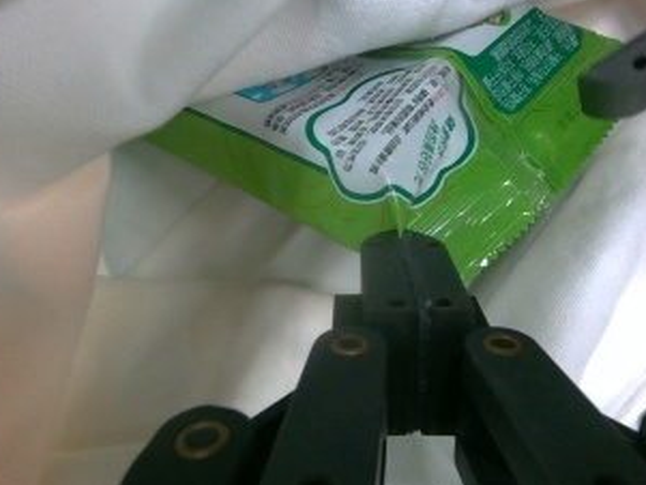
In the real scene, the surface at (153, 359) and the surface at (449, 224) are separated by 3.7 in, point to point.
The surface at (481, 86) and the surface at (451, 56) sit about 0.5 in from each other.
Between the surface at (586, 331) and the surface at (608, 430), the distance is 4.6 in.
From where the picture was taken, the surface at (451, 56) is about 5.6 in away.
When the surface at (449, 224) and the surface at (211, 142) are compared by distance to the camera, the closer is the surface at (449, 224).
